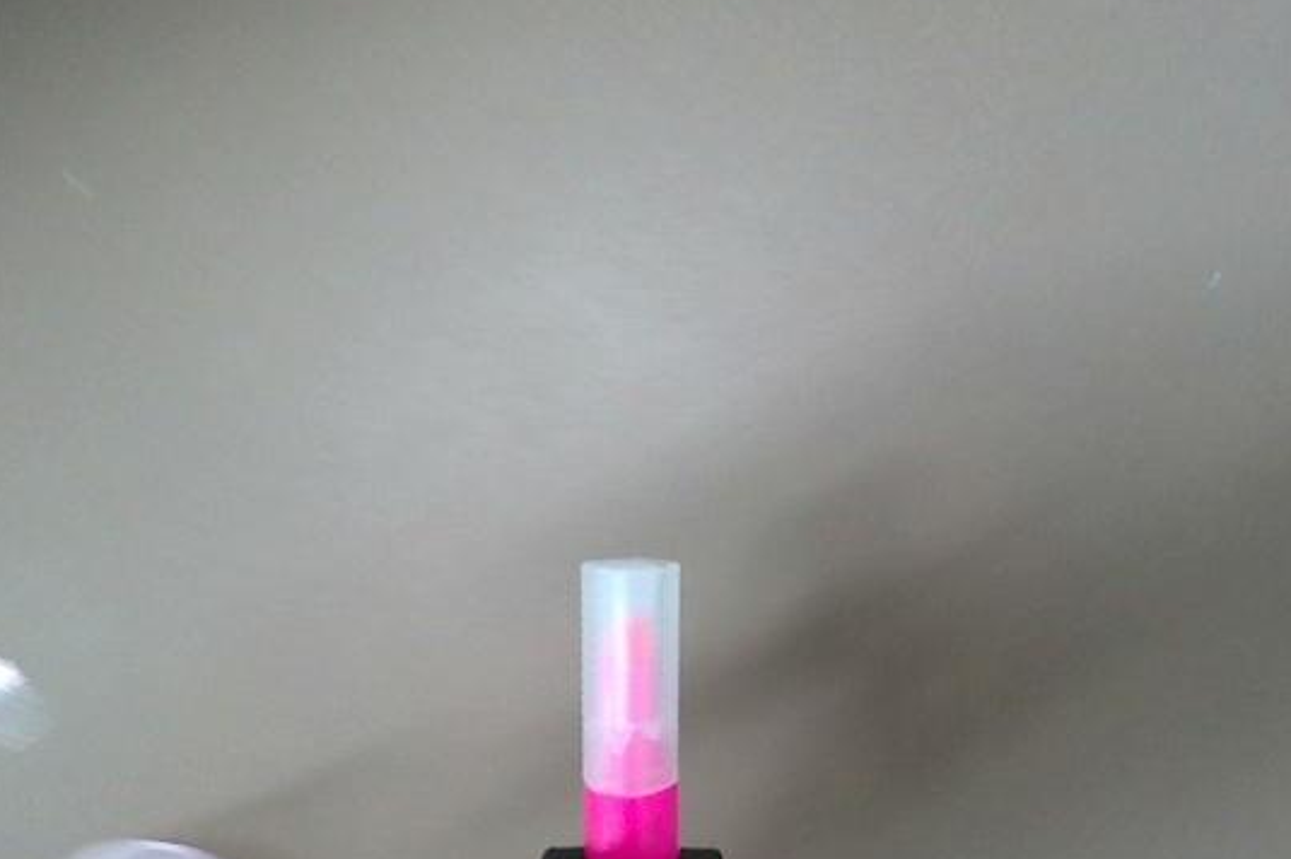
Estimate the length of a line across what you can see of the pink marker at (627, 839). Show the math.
Actual size ≈ 1.4 cm
Edges: (587, 839), (676, 839)
Size in pixels = 676 - 587 = 89 px
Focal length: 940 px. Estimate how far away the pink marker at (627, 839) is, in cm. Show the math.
Depth = focal length · actual size / size in pixels = 940 · 1.4 / 89 = 14.8 cm
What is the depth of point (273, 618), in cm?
34.1
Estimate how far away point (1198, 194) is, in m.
0.300
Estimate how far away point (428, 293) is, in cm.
31.7
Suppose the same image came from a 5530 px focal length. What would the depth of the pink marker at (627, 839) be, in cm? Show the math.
Depth = focal length · actual size / size in pixels = 5530 · 1.4 / 89 = 87.0 cm
